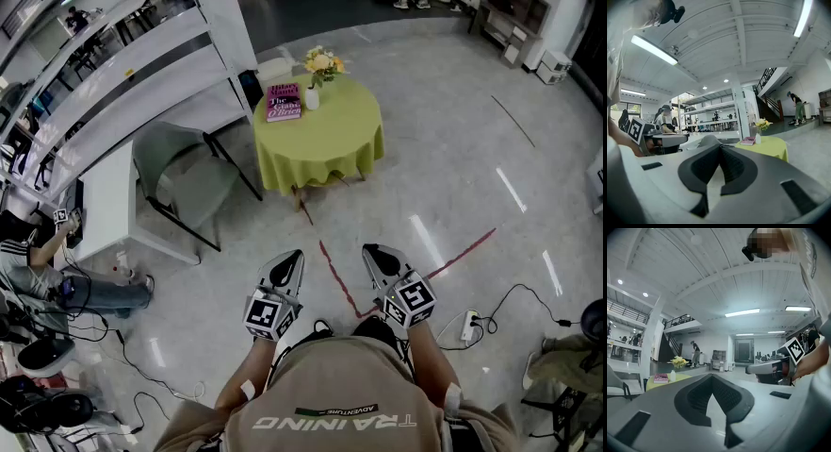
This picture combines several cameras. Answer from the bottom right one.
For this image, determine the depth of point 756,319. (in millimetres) It's 3178 millimetres away.
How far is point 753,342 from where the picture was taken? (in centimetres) It's 585.8 centimetres away.
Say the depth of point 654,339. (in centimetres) Its depth is about 306.3 centimetres.
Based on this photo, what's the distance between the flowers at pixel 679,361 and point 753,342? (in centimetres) Roughly 637.9 centimetres in a straight line.
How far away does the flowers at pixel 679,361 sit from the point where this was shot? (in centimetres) Around 68.3 centimetres.
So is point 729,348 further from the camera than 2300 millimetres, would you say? Yes.
